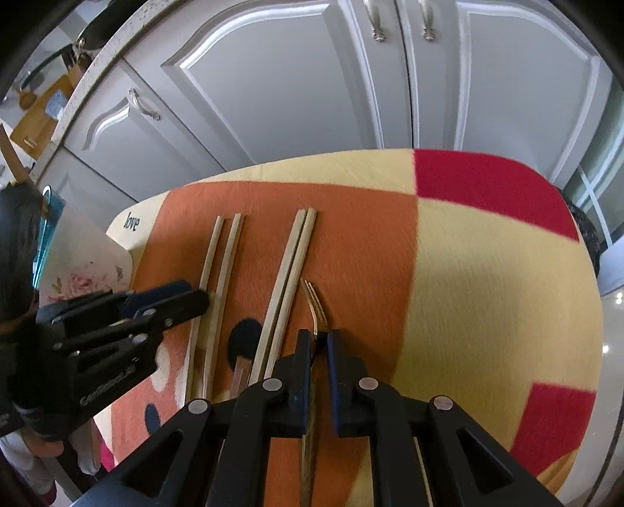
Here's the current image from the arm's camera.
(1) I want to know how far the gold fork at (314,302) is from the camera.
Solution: The depth is 13.5cm.
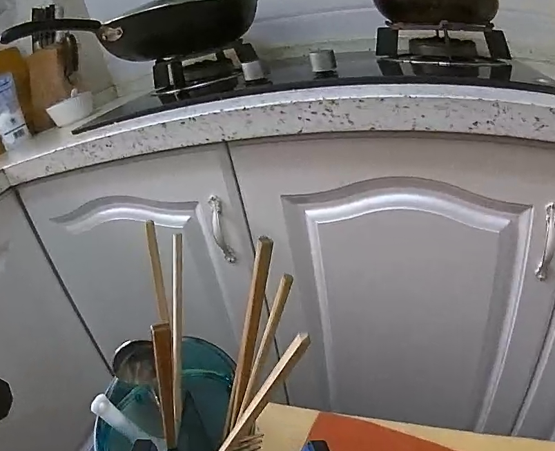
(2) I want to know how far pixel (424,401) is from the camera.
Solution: The depth is 67.3cm.
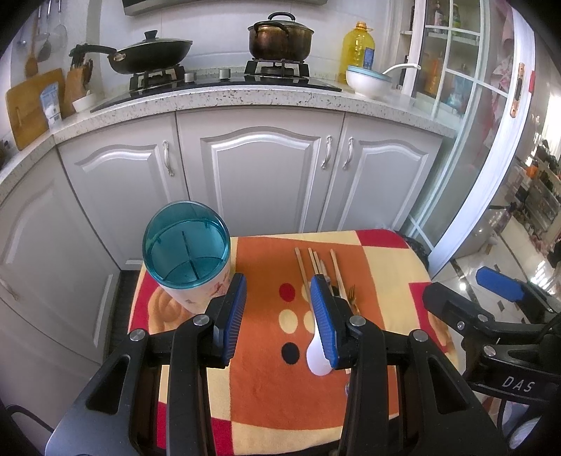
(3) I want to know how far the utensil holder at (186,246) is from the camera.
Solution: The depth is 29.3cm.
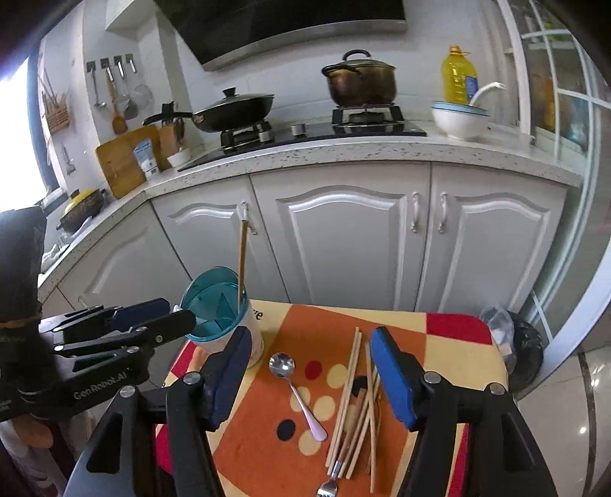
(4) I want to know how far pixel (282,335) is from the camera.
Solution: The depth is 42.0cm.
